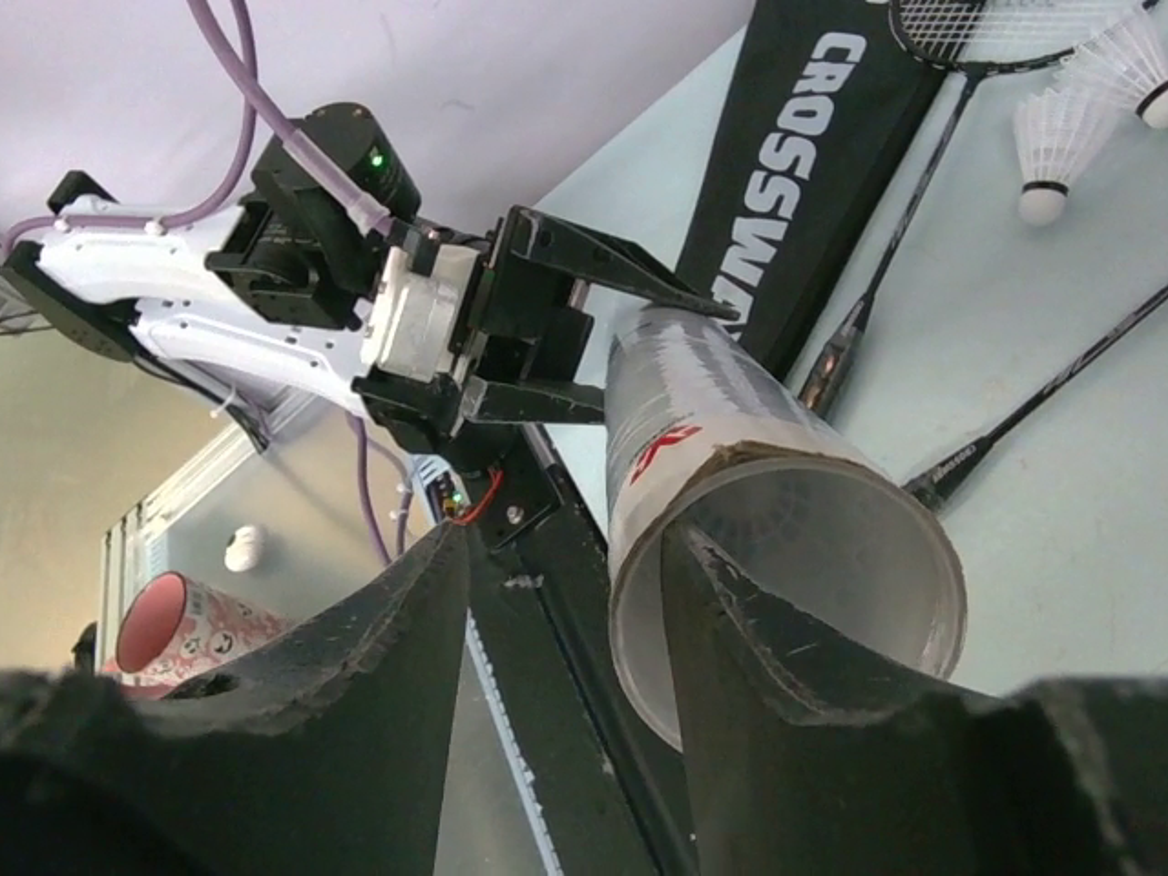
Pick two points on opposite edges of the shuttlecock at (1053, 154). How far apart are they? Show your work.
Actual size ≈ 5.2 cm
Edge pixels: (1013, 129), (1081, 172)
Size in the image = √((1081 - 1013)² + (172 - 129)²) = 80 px
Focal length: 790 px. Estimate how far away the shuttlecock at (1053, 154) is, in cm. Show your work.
Depth = focal length × actual size / size in the image = 790 × 5.2 / 80 = 51.4 cm
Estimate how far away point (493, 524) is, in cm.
65.1
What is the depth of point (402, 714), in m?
0.089
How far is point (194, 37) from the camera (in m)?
0.682
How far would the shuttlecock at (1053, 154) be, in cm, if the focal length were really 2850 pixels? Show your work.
Depth = focal length × actual size / size in the image = 2850 × 5.2 / 80 = 185.2 cm
